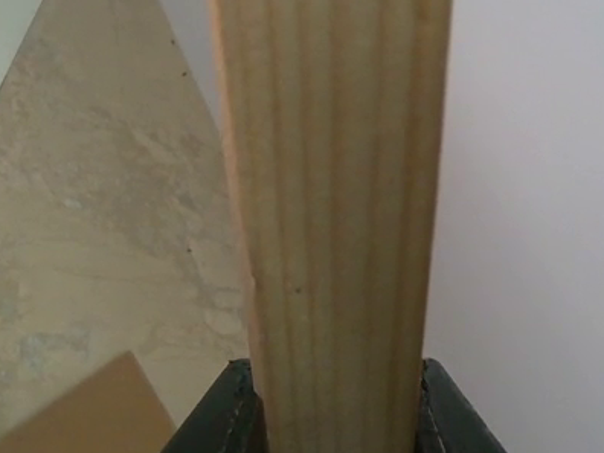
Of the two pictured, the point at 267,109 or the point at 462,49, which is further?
the point at 462,49

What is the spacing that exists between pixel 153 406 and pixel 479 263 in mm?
294

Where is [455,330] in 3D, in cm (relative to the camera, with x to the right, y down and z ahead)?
(13.8, 9.3, 53.7)

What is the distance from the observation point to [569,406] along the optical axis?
0.489 meters

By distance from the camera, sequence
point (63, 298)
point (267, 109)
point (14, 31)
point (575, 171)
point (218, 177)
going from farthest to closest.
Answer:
point (218, 177) > point (14, 31) > point (63, 298) > point (575, 171) > point (267, 109)

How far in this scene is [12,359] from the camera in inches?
17.36

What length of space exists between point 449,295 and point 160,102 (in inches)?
13.34

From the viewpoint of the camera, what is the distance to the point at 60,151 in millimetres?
514

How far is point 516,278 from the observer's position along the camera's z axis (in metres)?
0.485

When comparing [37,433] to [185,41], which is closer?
[37,433]

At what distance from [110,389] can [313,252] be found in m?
0.459

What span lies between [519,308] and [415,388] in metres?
0.450

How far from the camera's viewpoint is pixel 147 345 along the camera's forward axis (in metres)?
0.515

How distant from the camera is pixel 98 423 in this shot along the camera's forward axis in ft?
1.532

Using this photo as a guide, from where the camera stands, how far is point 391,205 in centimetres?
6.2

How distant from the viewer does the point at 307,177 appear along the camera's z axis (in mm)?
61

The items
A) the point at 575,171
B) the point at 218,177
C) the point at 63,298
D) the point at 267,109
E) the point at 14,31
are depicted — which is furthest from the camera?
the point at 218,177

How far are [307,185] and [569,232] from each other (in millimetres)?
435

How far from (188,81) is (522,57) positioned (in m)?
0.355

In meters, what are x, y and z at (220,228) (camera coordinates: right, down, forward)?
(-0.081, 0.001, 0.607)

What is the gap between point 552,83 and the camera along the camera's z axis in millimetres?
420

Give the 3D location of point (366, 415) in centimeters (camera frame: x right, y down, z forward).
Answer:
(0.8, 2.4, 7.9)

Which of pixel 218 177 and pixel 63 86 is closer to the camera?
pixel 63 86
